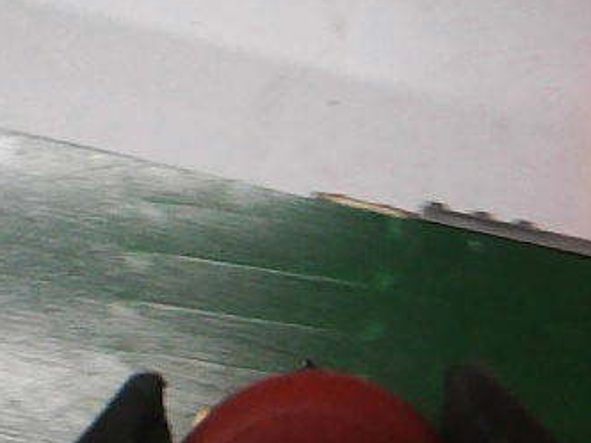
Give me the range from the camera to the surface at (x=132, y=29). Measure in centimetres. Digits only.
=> 35.2
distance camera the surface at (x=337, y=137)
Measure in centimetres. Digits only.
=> 34.2
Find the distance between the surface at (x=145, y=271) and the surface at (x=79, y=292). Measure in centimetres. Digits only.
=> 2.0
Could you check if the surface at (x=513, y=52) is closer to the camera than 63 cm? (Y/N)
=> Y.
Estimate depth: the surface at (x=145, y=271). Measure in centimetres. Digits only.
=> 25.8
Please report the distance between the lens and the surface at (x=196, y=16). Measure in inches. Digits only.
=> 14.0
